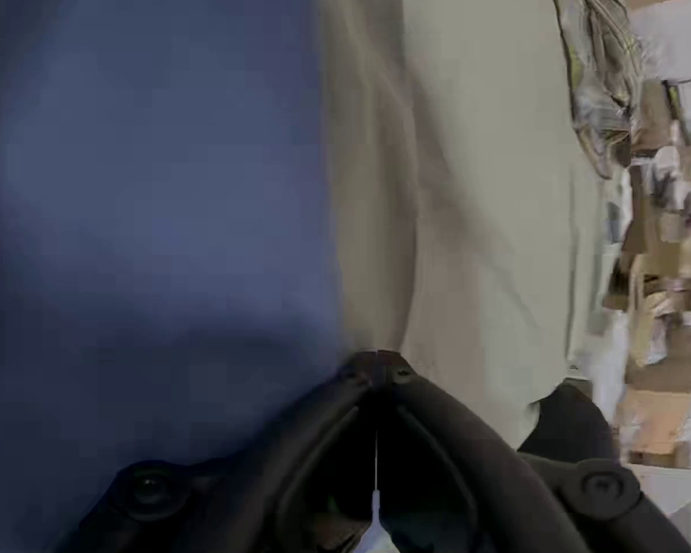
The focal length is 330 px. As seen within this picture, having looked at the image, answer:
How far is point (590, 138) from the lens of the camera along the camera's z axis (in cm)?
29.1

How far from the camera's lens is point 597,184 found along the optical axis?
329 millimetres

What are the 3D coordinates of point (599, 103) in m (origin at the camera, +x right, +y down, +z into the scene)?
(0.320, -0.206, 0.286)

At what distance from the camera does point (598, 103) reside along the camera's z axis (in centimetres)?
28.5

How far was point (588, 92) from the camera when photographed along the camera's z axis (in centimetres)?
27.1

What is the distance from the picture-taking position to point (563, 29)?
0.267m

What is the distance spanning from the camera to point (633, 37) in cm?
29.1

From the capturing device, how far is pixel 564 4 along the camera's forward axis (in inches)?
10.45

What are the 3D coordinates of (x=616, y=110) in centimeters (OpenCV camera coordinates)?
(37.4, -21.4, 30.3)

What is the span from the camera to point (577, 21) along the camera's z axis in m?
0.278

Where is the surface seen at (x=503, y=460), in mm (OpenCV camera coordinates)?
(31, 40, 57)

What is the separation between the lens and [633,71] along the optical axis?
32.8 cm
